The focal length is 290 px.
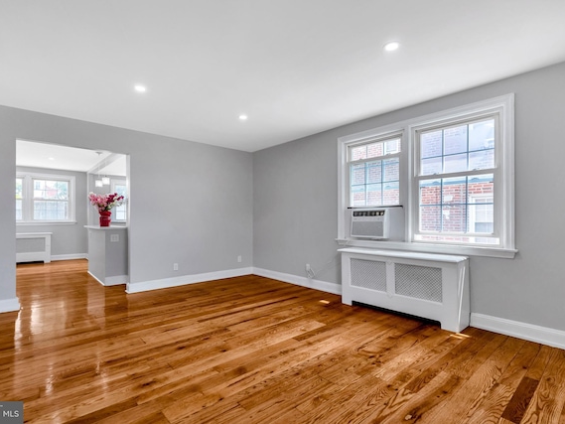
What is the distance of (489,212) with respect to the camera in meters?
3.05

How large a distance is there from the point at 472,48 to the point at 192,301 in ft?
13.0

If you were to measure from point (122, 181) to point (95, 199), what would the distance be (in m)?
3.34

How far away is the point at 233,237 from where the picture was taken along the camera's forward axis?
218 inches

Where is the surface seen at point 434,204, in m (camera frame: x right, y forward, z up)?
(1.73, 3.43, 0.09)

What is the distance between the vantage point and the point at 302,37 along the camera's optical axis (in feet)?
7.12

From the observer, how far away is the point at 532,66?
2659 mm

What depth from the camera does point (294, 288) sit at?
4.64m

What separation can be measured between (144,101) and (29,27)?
1.33m

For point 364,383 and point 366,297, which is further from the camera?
point 366,297

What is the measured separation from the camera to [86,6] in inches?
70.0

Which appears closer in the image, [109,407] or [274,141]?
[109,407]

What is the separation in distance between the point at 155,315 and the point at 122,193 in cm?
615

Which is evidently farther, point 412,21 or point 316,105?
point 316,105

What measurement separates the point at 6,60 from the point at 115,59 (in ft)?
3.00

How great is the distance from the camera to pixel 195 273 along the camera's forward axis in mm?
5016

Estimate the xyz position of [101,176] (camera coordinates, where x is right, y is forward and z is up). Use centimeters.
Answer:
(-509, 805, 100)

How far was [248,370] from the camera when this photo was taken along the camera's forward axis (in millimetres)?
2129

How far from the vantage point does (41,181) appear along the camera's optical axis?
7.50m

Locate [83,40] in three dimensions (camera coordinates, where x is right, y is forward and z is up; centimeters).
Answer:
(-147, 212, 127)

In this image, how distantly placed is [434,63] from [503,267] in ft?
6.61

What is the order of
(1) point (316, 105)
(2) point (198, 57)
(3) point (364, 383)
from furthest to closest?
(1) point (316, 105) > (2) point (198, 57) > (3) point (364, 383)

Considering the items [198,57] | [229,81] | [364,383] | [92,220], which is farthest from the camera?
[92,220]
